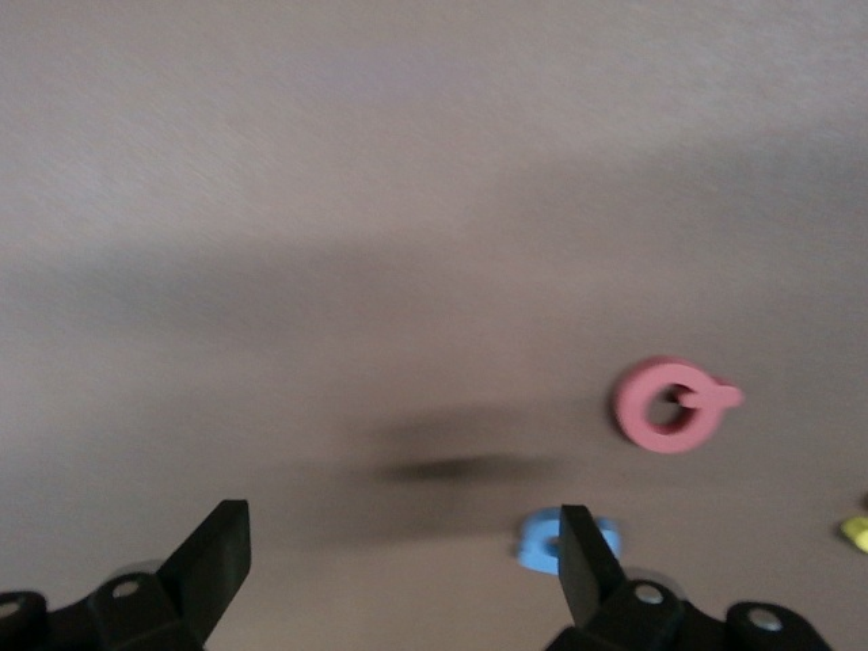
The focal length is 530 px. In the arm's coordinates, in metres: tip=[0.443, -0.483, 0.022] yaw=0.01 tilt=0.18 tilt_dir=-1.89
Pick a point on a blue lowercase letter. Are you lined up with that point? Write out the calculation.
Blue lowercase letter: at (544, 539)
Spot straight below the gripper: (415, 478)
Offset right in the picture ≈ 0.048 m
Offset up in the picture ≈ -0.022 m
Picture right, in the arm's axes = (cos(yaw), sin(yaw)) = (cos(0.01), sin(0.01)) = (1.000, 0.010)
Picture up, in the arm's axes = (-sin(yaw), cos(yaw)) = (-0.010, 1.000)
Move = offset right · picture right + offset up · picture up = 0.048 · (1.000, 0.010) + (-0.022) · (-0.010, 1.000) = (0.048, -0.022) m
Goal = tip + move = (0.443, -0.483) + (0.048, -0.022) = (0.491, -0.505) m
Distance to move = √(0.048² + (-0.022)²) = 0.053 m
Lined up (within 0.02 m)? 0.053 ≥ 0.02, so no
